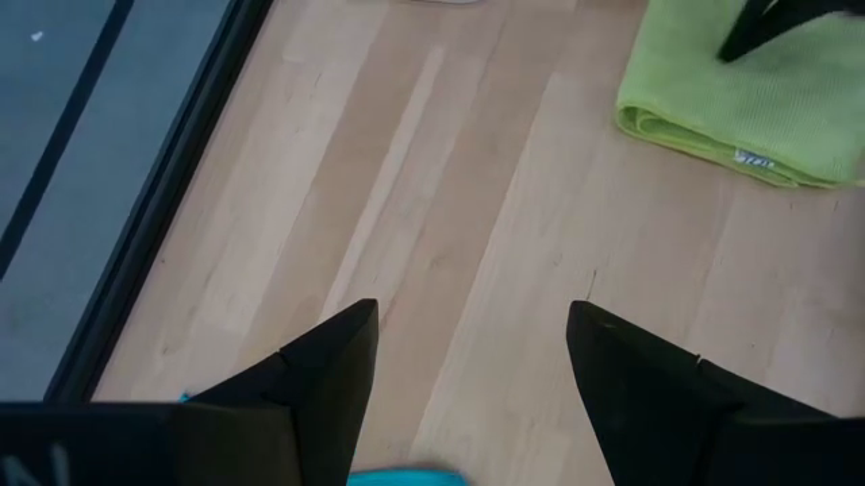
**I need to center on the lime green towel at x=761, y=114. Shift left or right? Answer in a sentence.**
With respect to the fingers, the lime green towel is located on the right.

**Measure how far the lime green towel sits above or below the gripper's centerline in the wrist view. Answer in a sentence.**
In the wrist view, the vertical jog that puts the tool tip in line with the lime green towel is 41 millimetres up.

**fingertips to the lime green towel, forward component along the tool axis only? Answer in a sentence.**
The approach-axis offset between the TCP and the lime green towel is 205 millimetres.

